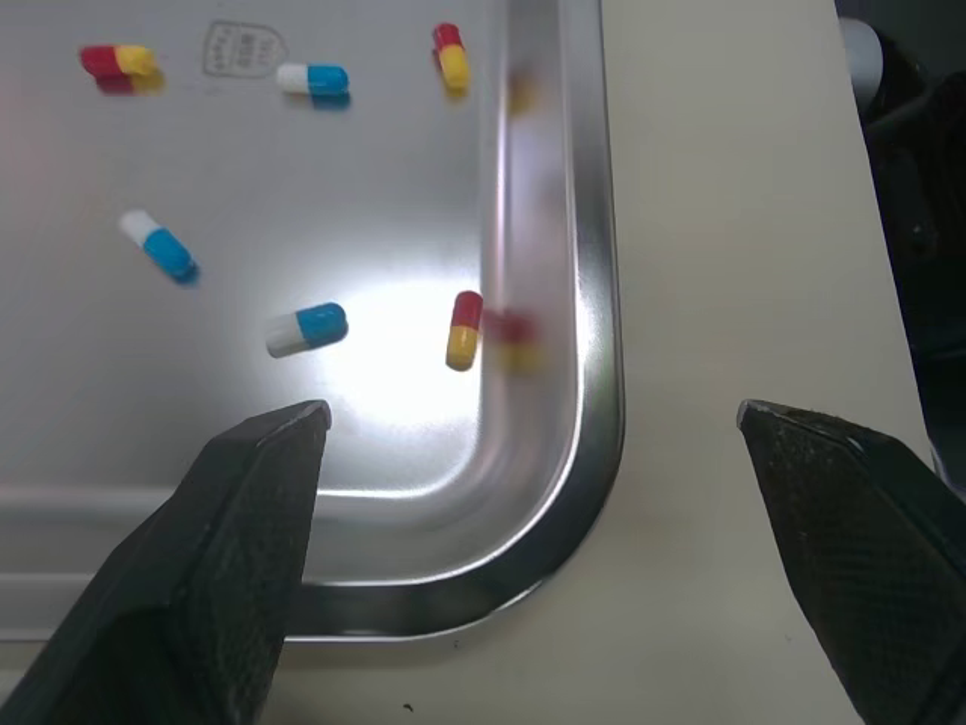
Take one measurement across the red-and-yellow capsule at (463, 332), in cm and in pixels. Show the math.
Physical size ≈ 2.1 cm
Edges: (458, 370), (470, 291)
Apparent size = √((470 − 458)² + (370 − 291)²) = 80 px
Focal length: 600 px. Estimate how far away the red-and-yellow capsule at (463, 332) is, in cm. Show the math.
Depth = focal length × physical size / apparent size = 600 × 2.1 / 80 = 15.8 cm
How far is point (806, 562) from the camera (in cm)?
8.2
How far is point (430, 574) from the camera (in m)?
0.114
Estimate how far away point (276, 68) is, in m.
0.179
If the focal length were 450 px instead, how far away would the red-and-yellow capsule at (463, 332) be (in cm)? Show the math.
Depth = focal length × physical size / apparent size = 450 × 2.1 / 80 = 11.8 cm
